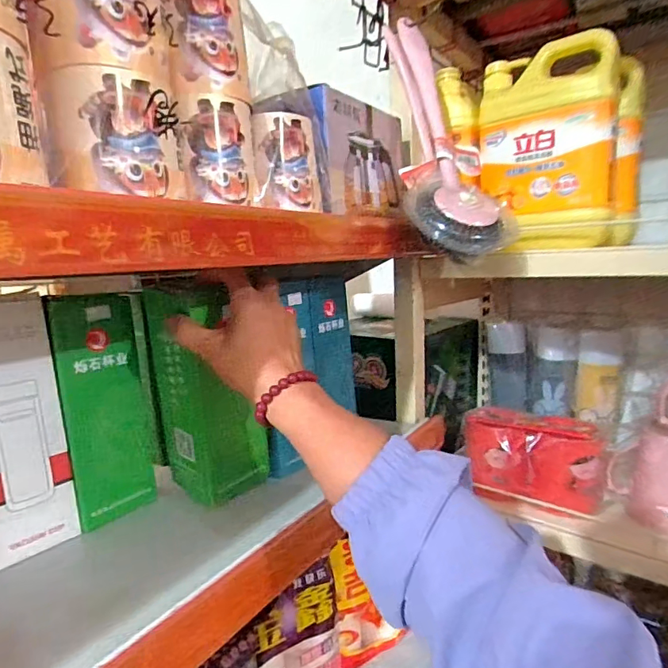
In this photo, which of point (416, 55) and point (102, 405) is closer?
point (102, 405)

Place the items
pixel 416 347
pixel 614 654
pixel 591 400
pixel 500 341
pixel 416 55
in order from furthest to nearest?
pixel 500 341
pixel 591 400
pixel 416 347
pixel 416 55
pixel 614 654

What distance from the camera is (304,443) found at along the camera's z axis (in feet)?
1.11

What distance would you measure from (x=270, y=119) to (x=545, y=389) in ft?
2.26

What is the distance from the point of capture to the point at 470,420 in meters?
0.67

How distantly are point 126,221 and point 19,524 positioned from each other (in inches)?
11.64

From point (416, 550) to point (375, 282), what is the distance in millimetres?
862

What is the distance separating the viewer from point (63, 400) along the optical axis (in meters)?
0.41

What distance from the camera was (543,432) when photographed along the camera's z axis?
601mm

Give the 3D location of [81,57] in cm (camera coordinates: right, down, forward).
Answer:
(-13.6, -14.9, 25.4)

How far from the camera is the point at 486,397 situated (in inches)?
36.63

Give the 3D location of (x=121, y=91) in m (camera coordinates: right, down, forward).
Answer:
(-0.118, -0.135, 0.263)

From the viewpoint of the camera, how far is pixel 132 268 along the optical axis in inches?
9.64

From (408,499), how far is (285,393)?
4.60 inches

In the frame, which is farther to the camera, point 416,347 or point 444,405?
point 444,405

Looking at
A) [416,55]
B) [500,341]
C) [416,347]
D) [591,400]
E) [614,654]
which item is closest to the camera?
[614,654]

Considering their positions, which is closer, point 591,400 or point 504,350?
point 591,400

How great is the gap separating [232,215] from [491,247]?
0.28 m

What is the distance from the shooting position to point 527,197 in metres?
0.57

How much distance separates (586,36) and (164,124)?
1.695 ft

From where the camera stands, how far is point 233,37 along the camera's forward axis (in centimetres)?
33.3

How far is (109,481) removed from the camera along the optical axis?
437 millimetres

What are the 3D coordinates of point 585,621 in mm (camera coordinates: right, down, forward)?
(122, 139, 228)
